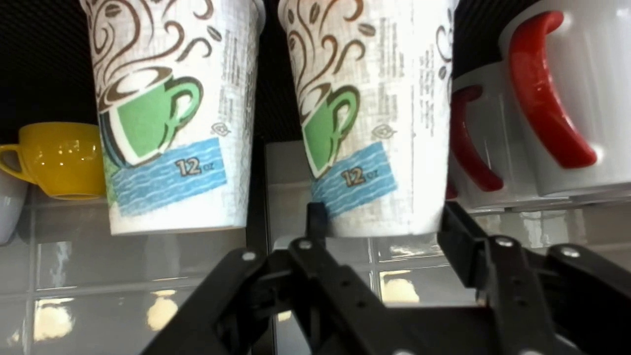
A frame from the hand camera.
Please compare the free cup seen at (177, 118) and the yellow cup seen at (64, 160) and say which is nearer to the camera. the free cup
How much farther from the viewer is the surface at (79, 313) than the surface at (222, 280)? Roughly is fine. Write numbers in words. thirty-one centimetres
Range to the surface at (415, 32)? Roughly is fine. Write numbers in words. fifteen centimetres
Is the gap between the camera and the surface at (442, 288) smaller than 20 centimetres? nope
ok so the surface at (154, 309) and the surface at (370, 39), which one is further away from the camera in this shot the surface at (154, 309)
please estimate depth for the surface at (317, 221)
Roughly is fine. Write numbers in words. fourteen centimetres
